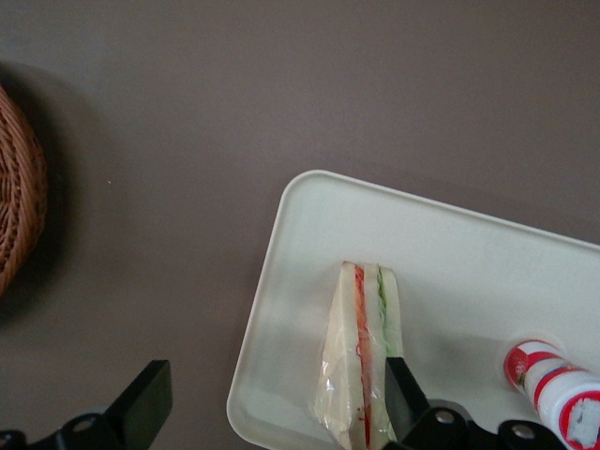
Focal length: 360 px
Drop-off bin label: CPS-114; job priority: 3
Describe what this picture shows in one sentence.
A pale tray holding a wrapped sandwich and red-and-white items sits on a grey-brown surface, with part of a woven basket at the left and black gripper fingers at the bottom.
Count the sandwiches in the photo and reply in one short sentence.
There is one sandwich.
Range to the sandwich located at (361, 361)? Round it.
Around 10 inches.
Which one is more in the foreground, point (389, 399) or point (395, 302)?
Point (389, 399).
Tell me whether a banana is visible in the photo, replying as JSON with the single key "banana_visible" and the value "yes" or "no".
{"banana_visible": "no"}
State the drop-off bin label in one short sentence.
The drop-off bin label is CPS-114.
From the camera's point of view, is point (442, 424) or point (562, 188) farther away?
Point (562, 188).
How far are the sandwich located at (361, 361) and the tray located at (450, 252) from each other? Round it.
Around 5 inches.
